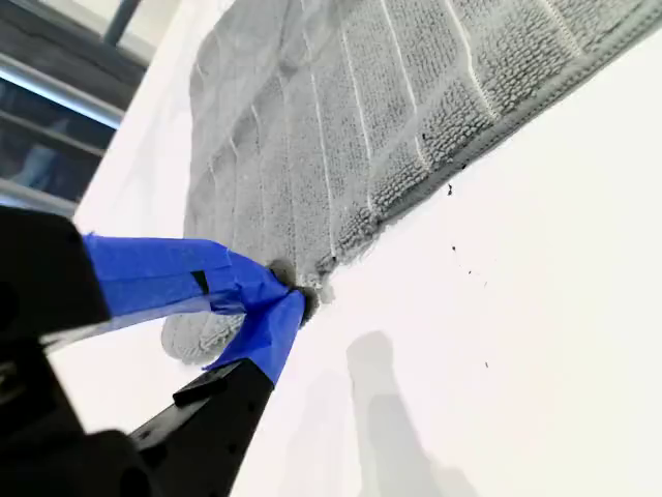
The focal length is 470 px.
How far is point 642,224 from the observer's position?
0.344 ft

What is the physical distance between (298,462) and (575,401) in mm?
98

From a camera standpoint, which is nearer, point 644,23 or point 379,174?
point 644,23

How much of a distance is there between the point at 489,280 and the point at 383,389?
0.157 feet

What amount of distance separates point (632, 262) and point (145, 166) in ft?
1.65

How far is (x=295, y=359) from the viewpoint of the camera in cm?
18.4

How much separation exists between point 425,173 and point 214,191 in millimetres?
183

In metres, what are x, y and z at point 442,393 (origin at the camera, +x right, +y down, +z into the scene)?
(0.030, 0.040, 0.129)

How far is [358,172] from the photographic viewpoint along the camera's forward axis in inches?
7.33

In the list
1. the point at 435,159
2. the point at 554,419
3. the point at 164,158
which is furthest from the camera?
the point at 164,158

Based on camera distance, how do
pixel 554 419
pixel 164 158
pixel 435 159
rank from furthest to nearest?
pixel 164 158, pixel 435 159, pixel 554 419

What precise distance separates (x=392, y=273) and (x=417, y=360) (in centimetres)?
3.2

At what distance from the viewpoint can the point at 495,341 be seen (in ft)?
0.40

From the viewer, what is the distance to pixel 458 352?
0.427 ft

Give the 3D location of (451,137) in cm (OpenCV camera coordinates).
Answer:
(3.8, -3.6, 15.1)

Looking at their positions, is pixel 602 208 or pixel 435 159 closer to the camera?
pixel 602 208

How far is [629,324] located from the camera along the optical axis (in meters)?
0.10

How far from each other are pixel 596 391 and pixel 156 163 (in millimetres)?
454

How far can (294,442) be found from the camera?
0.554 ft

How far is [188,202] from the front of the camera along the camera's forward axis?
0.33 metres

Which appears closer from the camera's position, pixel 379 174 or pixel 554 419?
pixel 554 419

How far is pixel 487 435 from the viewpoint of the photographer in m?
0.12

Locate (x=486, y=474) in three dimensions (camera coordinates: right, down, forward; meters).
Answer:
(0.037, 0.055, 0.114)
